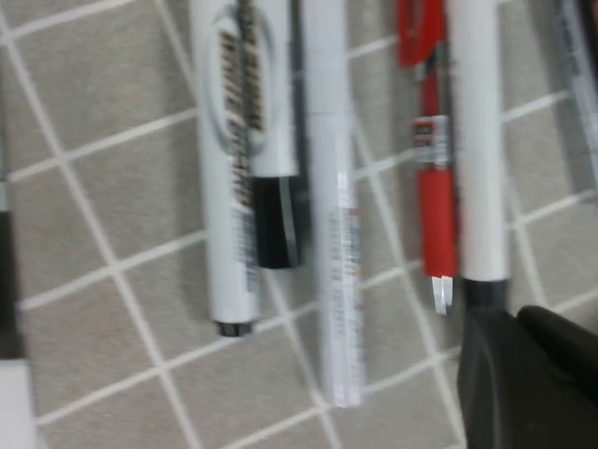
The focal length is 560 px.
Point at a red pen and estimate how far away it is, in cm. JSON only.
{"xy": [433, 168], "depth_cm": 19.9}
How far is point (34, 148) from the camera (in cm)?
18.5
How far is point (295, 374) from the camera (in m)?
0.212
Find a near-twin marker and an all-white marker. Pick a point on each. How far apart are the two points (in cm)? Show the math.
Near-twin marker: pixel (277, 140), depth ≈ 18.4 cm
All-white marker: pixel (337, 262), depth ≈ 19.5 cm
Difference across the image ≈ 4.5 cm
Depth difference = 19.5 - 18.4 = 1.1 cm
Distance = sqrt(difference across the image^2 + depth difference^2) = sqrt(4.5^2 + 1.1^2) = 4.6 cm
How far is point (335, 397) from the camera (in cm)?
20.3
